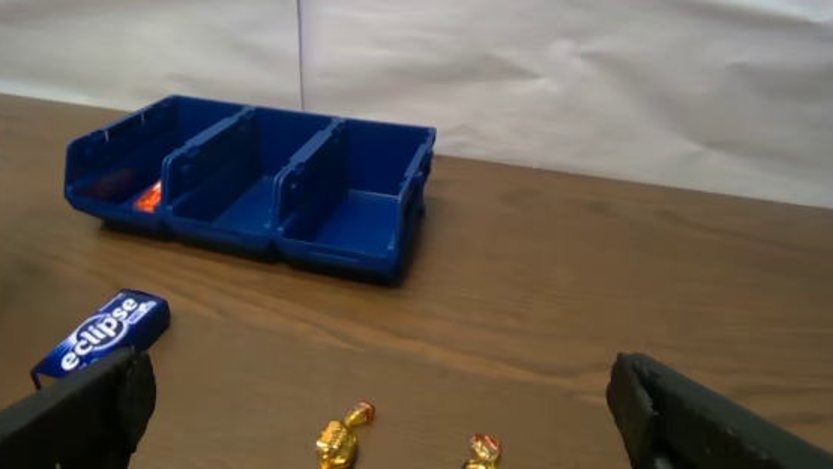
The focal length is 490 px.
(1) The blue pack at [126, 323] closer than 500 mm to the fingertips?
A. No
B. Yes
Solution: B
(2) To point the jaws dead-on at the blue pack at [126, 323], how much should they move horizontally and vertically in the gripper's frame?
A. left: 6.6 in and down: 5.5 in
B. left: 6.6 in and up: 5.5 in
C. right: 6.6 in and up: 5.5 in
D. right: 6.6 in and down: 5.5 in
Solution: A
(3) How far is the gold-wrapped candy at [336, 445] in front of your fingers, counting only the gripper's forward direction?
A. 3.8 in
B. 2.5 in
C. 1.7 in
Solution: A
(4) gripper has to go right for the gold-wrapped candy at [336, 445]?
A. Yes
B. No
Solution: B
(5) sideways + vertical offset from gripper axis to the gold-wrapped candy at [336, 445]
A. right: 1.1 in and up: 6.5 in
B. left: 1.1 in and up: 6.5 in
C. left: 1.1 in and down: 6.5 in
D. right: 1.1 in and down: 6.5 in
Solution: C
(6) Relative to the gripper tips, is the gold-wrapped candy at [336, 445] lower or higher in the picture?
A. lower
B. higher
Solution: A
